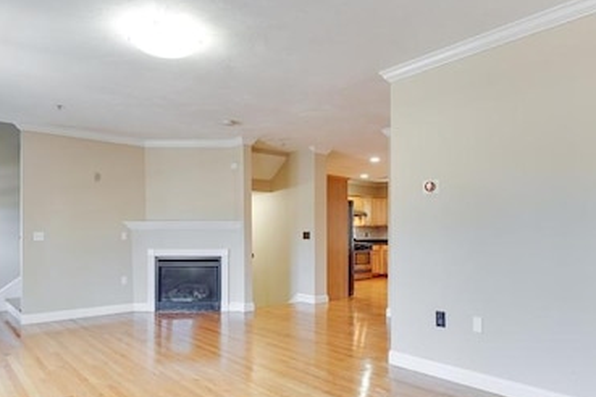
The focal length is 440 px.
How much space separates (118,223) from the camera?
251 inches

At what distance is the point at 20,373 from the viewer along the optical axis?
3605 mm

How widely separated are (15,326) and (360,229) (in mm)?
8335

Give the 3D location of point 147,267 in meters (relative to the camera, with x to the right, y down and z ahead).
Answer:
(-2.20, 1.03, 6.45)

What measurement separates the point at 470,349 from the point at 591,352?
800mm

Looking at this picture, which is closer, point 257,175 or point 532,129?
point 532,129

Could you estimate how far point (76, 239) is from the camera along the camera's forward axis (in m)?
6.00

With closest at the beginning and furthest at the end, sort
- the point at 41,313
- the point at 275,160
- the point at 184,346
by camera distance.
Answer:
the point at 184,346, the point at 41,313, the point at 275,160

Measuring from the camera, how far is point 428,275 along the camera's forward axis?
3464 millimetres

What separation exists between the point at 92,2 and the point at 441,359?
3422mm

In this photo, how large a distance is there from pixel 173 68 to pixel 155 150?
310 cm

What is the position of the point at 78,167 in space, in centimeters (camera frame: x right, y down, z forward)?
(-298, -41, 608)

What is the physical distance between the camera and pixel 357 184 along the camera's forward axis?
11448mm

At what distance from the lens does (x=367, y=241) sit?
1163cm

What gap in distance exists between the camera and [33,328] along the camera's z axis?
5.24 metres

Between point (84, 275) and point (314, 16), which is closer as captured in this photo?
point (314, 16)

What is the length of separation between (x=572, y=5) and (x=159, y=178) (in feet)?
18.2

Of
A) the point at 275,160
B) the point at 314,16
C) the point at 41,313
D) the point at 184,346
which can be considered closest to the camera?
the point at 314,16

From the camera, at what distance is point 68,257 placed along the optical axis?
5910 millimetres

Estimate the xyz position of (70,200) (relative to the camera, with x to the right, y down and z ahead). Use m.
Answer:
(-3.04, 0.05, 5.97)

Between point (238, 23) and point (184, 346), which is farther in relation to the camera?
point (184, 346)

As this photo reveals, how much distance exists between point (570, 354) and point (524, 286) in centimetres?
49

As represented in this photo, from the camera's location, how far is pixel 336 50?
3.37m
